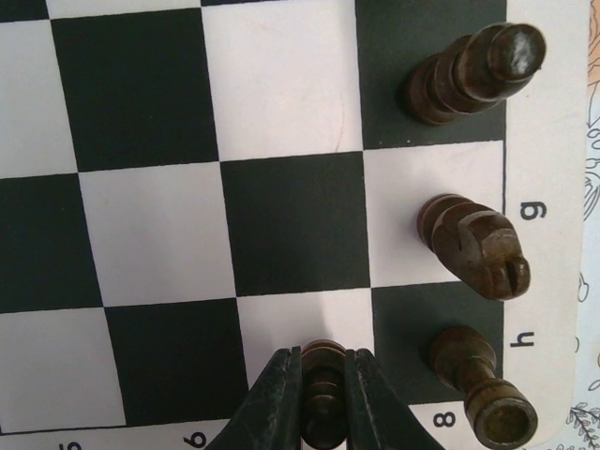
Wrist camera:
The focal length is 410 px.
Q: Find out if point <559, 292> is farther than 4.7cm from the camera
Answer yes or no.
A: yes
Q: camera to the dark pawn at <322, 361> distance pls
A: I'd say 9.7cm.
Q: Checking: how far is point <25, 363> from my camera right now?
A: That's 11.8cm.
Q: Point <8, 202> is how far from the camera?
A: It's 10.9cm away.
Q: please estimate depth for point <154, 432>
A: Estimated at 12.2cm.
Q: Which is at a greater distance from the camera, point <367, 400> or point <156, 305>?
A: My answer is point <156, 305>.
Q: Please tell me the depth of point <135, 232> as seen from the camera.
A: Roughly 11.0cm from the viewpoint.
Q: Find the distance between point <8, 202> and the dark pawn at <322, 361>.
A: I get 9.2cm.
